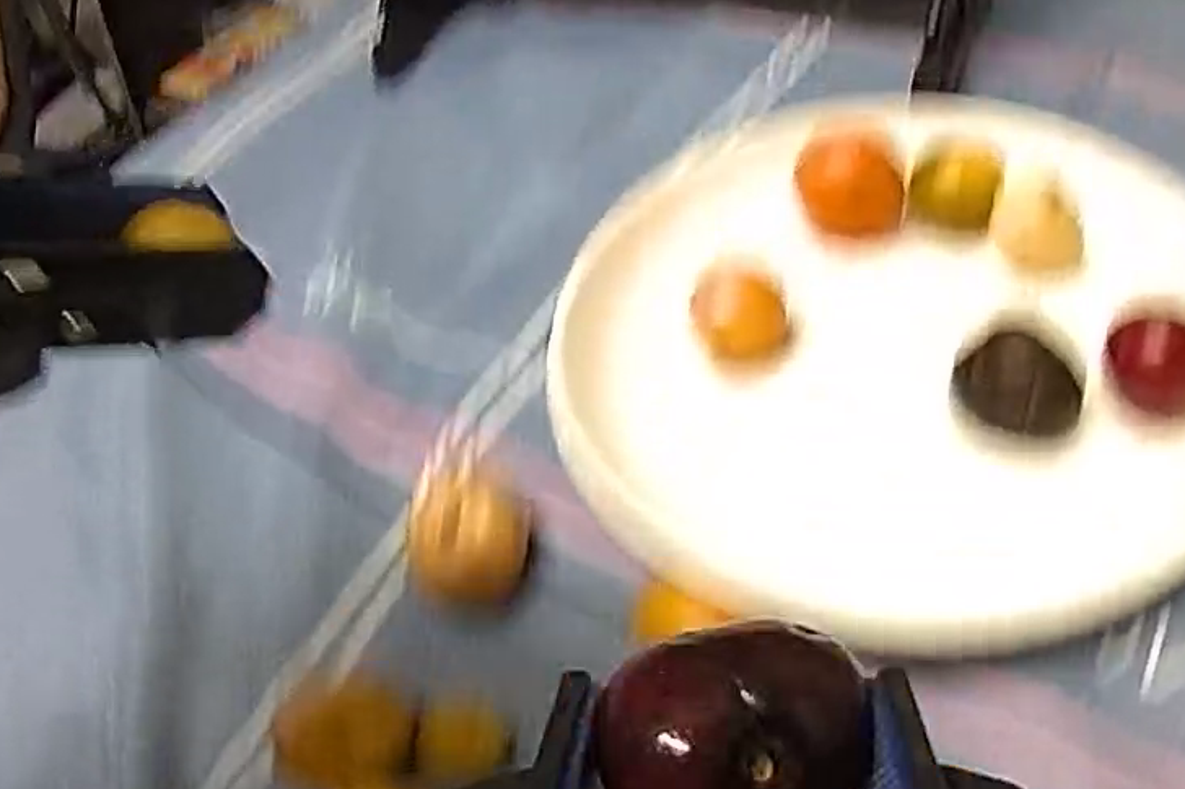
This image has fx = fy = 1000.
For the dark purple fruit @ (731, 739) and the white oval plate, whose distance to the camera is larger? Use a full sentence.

Comparing the dark purple fruit @ (731, 739) with the white oval plate, the object at greater depth is the white oval plate.

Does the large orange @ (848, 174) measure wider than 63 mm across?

No

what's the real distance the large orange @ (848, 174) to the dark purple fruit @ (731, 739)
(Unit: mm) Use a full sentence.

The large orange @ (848, 174) and the dark purple fruit @ (731, 739) are 305 mm apart.

